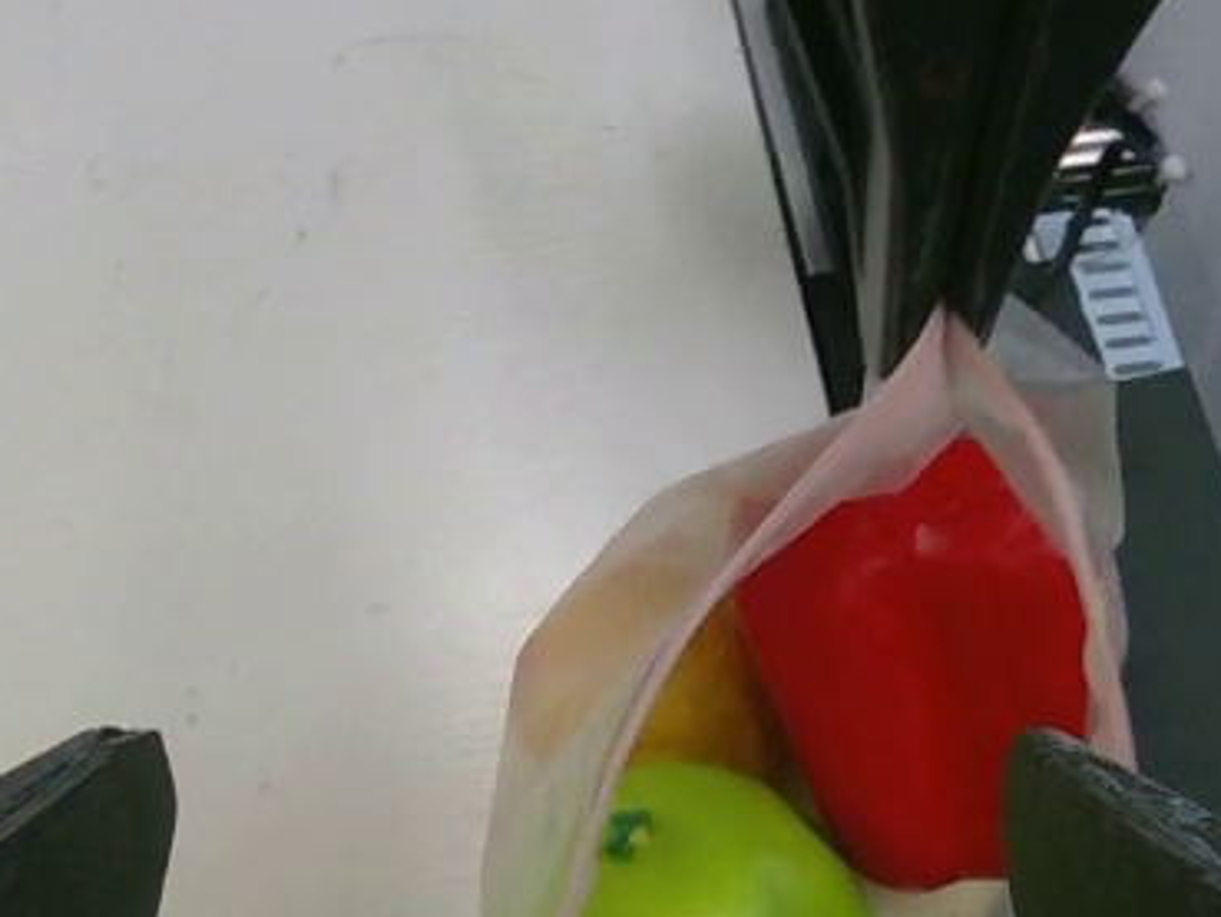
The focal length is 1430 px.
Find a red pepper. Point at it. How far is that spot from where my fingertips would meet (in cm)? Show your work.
Where the fingertips would meet: at (571, 783), depth ≈ 14.9 cm
Red pepper: at (911, 610), depth ≈ 25.0 cm
Forward = object depth − fingertip depth = 25.0 − 14.9 = 10.1 cm
Right of the fingertips ≈ 5.8 cm
Down from the fingertips ≈ -1.8 cm
Total distance = √(forward² + right² + down²) = √(10.1² + 5.8² + (-1.8)²) = 11.8 cm
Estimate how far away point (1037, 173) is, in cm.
17.3
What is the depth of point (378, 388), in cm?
52.9
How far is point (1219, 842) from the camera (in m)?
0.108
